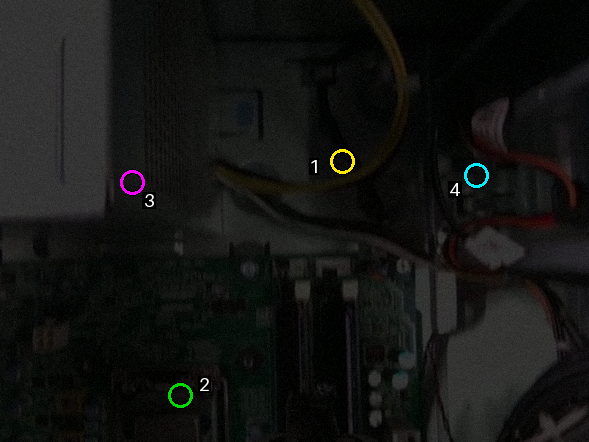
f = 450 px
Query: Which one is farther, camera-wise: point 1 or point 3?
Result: Point 1
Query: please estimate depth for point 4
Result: Approx. 22.3 cm
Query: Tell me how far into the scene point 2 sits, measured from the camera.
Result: Approx. 20.0 cm
